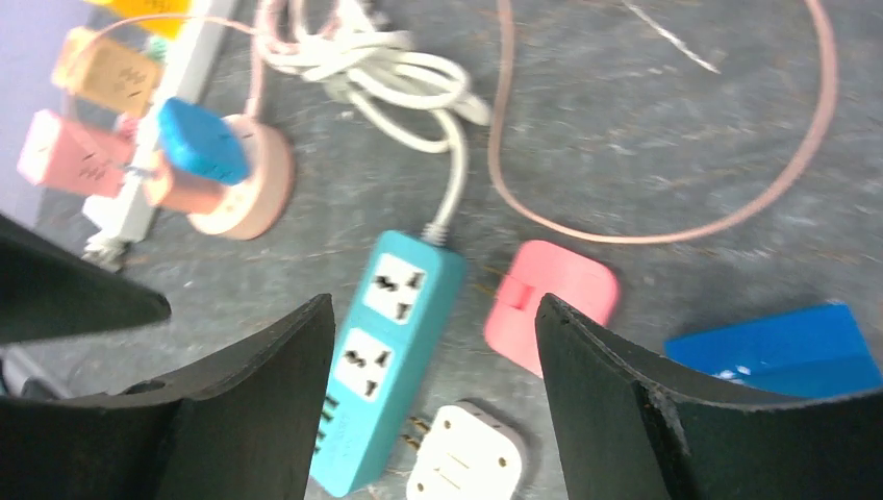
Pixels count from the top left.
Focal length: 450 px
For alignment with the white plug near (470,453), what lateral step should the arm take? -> 0.7 inches to the right to line up with the white plug near (470,453).
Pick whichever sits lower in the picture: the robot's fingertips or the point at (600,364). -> In the picture, the point at (600,364) appears lower than the robot's fingertips.
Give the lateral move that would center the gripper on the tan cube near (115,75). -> Probably 11.4 inches to the left.
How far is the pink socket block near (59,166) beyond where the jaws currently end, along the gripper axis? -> 8.9 inches in the pointing direction.
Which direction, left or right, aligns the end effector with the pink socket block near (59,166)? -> I'm going with left.
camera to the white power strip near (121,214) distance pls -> It's about 17.1 inches away.
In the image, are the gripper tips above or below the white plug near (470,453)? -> The gripper tips appear above the white plug near (470,453) in the image.
